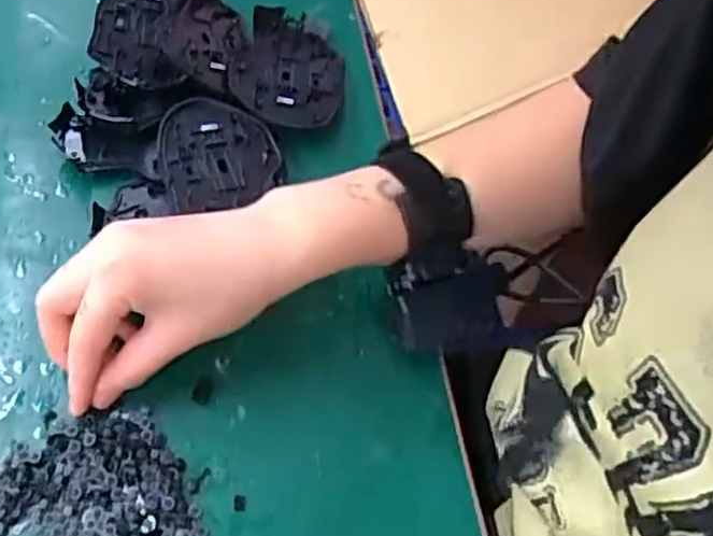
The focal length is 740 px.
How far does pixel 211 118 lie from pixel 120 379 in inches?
7.30

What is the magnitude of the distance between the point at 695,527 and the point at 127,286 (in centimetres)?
23.1

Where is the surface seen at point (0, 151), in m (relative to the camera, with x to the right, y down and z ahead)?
(-0.228, -0.075, 0.438)

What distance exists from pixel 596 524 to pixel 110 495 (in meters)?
0.214

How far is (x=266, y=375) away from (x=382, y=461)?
7.4cm

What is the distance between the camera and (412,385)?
1.301 ft

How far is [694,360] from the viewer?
251 mm

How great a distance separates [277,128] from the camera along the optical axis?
460mm

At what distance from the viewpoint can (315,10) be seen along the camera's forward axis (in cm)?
53.5

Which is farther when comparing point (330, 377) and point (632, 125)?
point (330, 377)

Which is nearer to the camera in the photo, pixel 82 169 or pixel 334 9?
pixel 82 169

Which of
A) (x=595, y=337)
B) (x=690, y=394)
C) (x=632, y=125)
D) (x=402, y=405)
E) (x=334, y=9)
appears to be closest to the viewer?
(x=690, y=394)

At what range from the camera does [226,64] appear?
48.0 centimetres

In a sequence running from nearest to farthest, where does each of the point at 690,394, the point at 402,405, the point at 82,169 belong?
the point at 690,394 → the point at 402,405 → the point at 82,169

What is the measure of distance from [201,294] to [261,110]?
173 mm

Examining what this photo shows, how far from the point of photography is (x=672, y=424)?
260 millimetres

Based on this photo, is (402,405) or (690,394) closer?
(690,394)

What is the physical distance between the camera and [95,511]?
1.098 feet

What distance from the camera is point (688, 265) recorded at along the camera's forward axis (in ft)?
0.842

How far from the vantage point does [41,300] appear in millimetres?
340

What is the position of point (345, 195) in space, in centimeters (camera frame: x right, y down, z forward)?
(-0.8, -3.6, 36.4)

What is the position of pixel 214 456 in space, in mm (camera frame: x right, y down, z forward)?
(-73, 94, 364)

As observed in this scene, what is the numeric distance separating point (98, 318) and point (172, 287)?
1.47 inches
